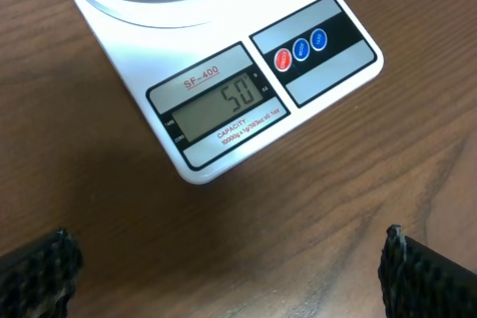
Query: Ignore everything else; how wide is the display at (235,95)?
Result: The display at (235,95): about 0.8 inches.
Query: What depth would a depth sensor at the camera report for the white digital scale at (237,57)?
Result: It's 7.8 inches away.
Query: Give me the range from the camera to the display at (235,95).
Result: Around 7.5 inches.
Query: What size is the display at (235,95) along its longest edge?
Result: 2.0 inches or so.
